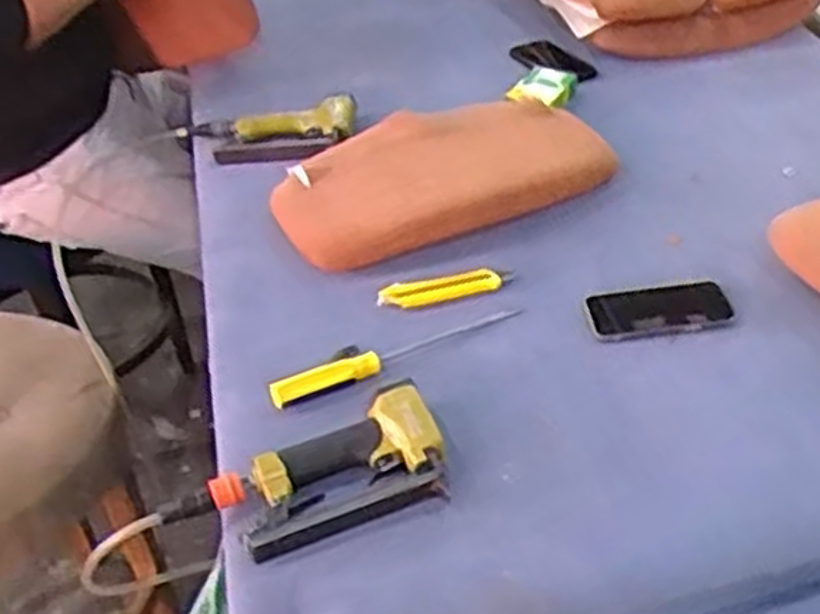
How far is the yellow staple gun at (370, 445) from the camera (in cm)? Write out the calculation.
Opposite edges: (230, 498), (438, 423)
Physical span ≈ 20.6 cm
Span in pixels = √((438 - 230)² + (498 - 423)²) = 221 px
Focal length ≈ 980 px
Depth = focal length · physical span / span in pixels = 980 · 20.6 / 221 = 91.3 cm
